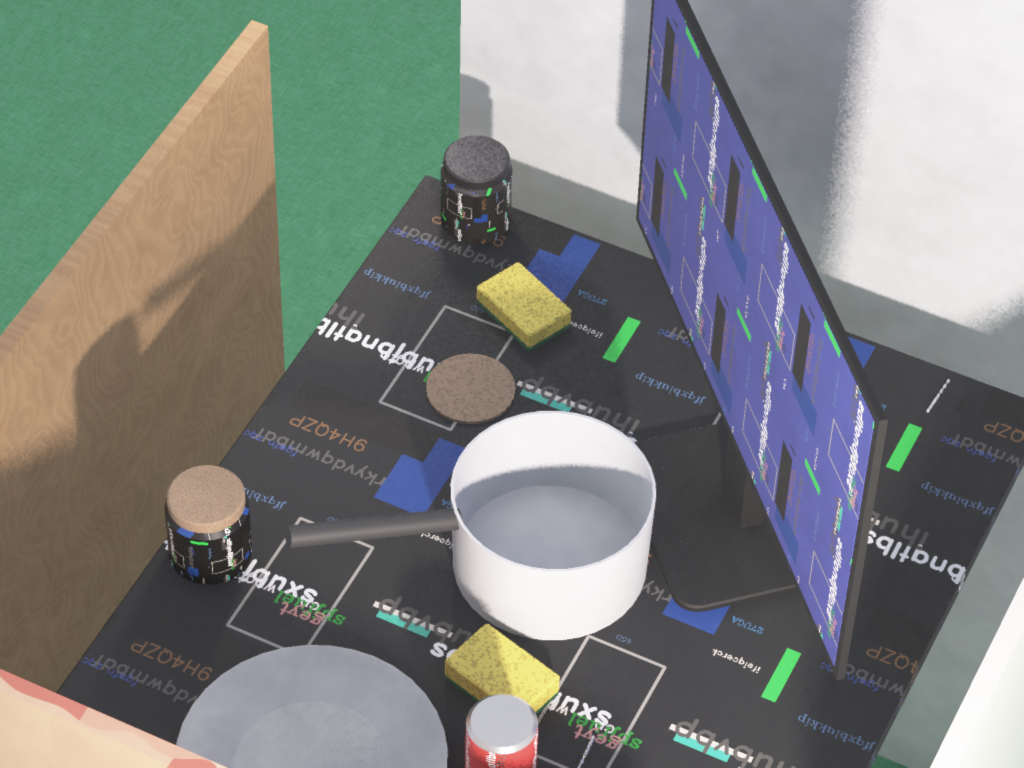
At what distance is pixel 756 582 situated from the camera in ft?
10.704

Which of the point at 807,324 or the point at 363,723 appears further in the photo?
the point at 363,723

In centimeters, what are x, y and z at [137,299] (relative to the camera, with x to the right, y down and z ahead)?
(-40.2, -9.1, 353.2)

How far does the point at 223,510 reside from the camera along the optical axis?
3196 millimetres

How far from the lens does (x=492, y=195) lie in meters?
3.504

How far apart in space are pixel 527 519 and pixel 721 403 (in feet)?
0.777

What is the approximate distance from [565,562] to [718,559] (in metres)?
0.152

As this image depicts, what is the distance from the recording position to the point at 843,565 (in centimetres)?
294.5

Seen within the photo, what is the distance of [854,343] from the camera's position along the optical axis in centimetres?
348.2

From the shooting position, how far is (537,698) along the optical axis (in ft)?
10.316

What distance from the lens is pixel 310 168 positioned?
484.6cm

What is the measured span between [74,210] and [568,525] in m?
1.672

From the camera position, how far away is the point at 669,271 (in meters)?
3.327

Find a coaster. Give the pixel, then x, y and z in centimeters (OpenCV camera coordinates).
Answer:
(470,388), at (-4.3, 0.5, 342.6)

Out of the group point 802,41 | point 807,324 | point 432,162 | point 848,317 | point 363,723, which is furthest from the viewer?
point 432,162

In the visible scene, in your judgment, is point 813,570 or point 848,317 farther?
point 848,317

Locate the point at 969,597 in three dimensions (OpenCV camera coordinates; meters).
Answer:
(0.540, 0.252, 3.886)

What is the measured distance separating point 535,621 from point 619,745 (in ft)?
0.493

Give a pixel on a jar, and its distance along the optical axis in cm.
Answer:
[208, 525], 318.6 cm
